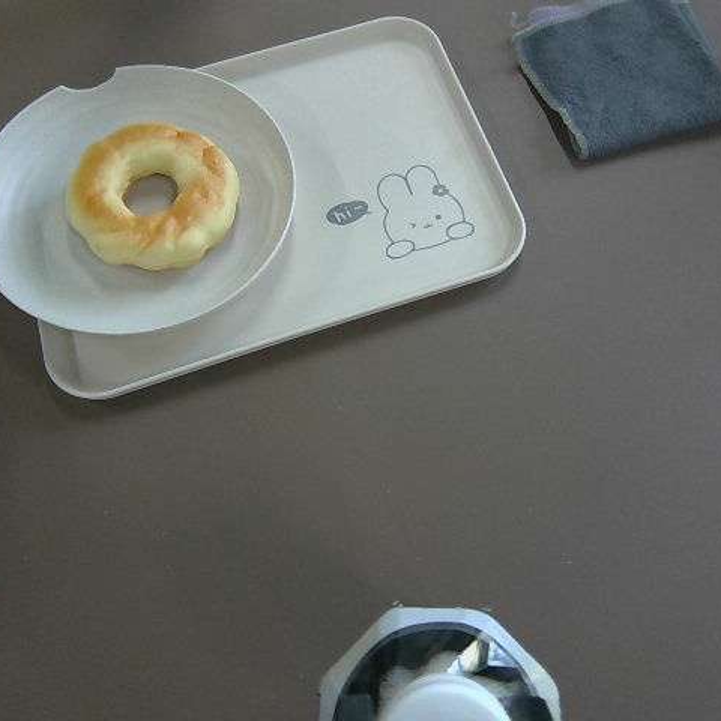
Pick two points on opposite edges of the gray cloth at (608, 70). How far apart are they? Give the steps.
Real size ~ 12.8 cm
Edge pixels: (538, 91), (707, 41)
Size in pixels = sqrt((707 - 538)**2 + (91 - 41)**2) = 176 px
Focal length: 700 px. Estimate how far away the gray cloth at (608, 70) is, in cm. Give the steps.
Depth = focal length * real size / size in pixels = 700 * 12.8 / 176 = 50.9 cm
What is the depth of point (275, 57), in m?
0.506
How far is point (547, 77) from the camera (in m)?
0.491
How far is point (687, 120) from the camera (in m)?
0.471
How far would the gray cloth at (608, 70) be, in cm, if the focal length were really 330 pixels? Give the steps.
Depth = focal length * real size / size in pixels = 330 * 12.8 / 176 = 24.0 cm
